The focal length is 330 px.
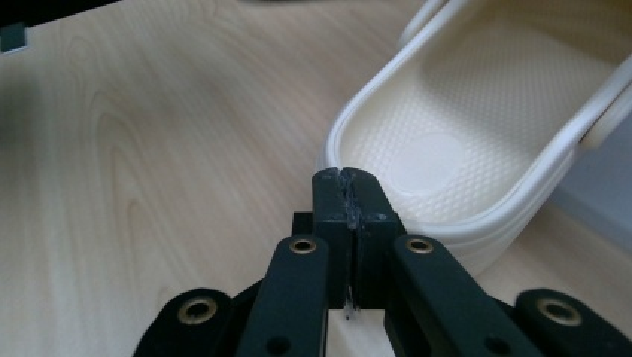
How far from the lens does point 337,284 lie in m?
0.080

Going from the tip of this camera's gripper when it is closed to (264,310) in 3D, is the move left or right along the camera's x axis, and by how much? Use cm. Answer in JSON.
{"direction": "left", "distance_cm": 1.7}

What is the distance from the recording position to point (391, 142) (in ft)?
0.571

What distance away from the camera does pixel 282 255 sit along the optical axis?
0.228 feet

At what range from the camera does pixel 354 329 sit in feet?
0.435

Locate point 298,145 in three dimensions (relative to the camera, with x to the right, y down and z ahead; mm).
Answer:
(-10, -21, 201)

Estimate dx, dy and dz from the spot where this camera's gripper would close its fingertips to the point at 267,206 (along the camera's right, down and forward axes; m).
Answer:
(-0.035, 0.009, 0.063)

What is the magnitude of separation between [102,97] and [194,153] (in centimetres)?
10.2

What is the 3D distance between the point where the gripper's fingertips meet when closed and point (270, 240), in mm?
65

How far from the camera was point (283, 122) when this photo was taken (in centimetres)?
21.3

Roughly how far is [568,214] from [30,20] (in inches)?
18.46

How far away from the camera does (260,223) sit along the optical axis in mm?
170

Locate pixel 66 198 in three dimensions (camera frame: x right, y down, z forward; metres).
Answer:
(-0.144, 0.012, 0.186)

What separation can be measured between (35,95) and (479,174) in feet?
1.028

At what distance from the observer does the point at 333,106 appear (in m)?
0.220

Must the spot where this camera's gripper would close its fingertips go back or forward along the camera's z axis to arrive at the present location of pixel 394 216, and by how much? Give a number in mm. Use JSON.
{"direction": "back", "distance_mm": 32}

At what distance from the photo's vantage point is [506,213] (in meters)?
0.095

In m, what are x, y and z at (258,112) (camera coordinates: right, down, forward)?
(-0.039, -0.045, 0.221)

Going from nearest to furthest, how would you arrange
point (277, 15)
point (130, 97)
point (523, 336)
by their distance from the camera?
point (523, 336) → point (130, 97) → point (277, 15)

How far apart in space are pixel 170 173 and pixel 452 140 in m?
0.162

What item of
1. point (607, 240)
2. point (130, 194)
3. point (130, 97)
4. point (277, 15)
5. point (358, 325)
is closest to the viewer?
point (358, 325)

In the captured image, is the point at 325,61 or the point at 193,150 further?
the point at 325,61

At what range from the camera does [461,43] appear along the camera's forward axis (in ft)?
0.607

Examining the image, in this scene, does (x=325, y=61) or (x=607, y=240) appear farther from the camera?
(x=325, y=61)

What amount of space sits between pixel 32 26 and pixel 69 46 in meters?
0.067

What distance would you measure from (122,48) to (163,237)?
20.0 cm

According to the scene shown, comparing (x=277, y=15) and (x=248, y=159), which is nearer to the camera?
(x=248, y=159)
